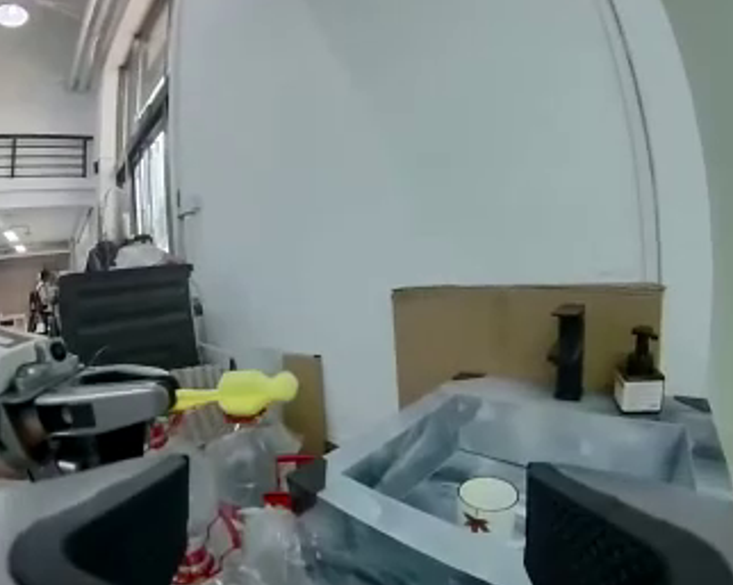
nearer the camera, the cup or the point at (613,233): the cup
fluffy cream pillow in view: no
